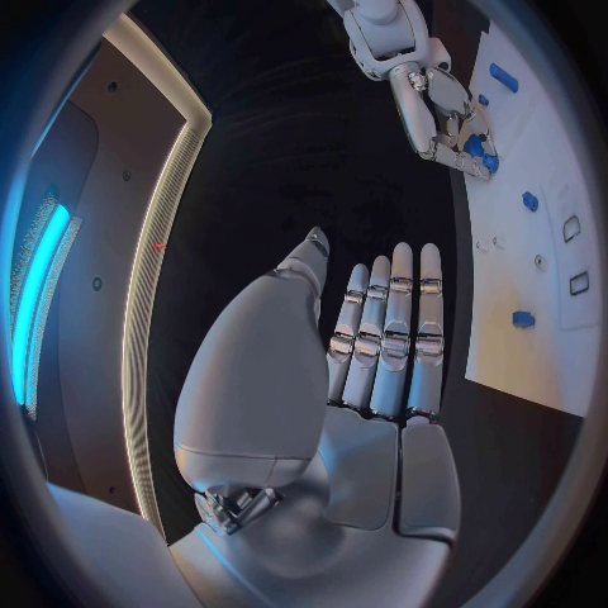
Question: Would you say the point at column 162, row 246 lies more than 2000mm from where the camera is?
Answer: no

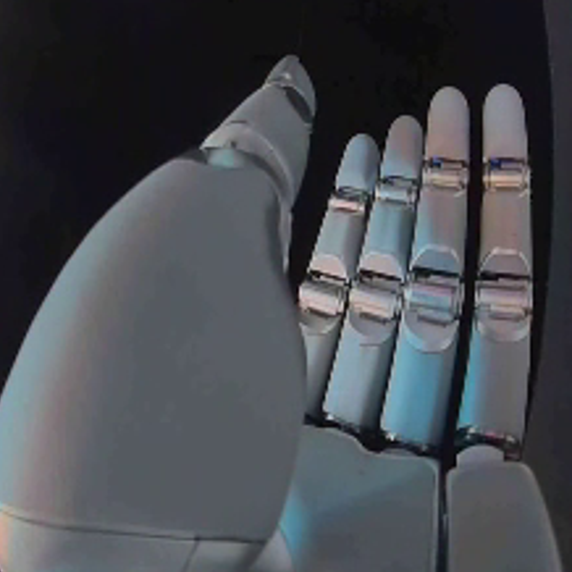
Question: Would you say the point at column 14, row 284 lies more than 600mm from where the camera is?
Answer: yes

